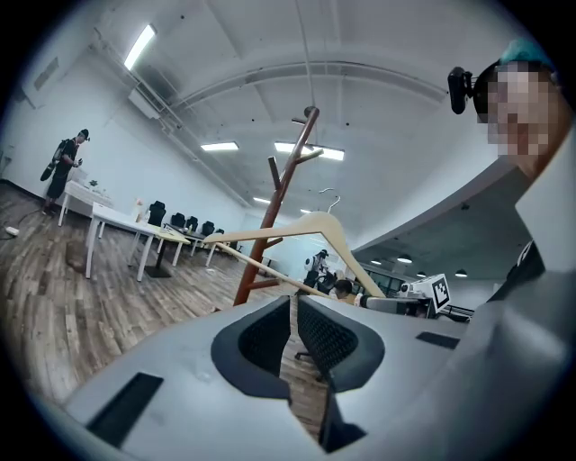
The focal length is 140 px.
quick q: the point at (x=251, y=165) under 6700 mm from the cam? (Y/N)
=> Y.
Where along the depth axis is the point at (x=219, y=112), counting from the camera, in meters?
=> 2.412 m.
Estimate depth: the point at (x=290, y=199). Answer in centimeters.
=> Close to 570.2 cm.
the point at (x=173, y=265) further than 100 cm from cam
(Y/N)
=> Y.
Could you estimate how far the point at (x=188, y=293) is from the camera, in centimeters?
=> The point at (x=188, y=293) sits about 166.7 cm away.
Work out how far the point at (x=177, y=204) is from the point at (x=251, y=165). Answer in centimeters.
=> 277.6 cm
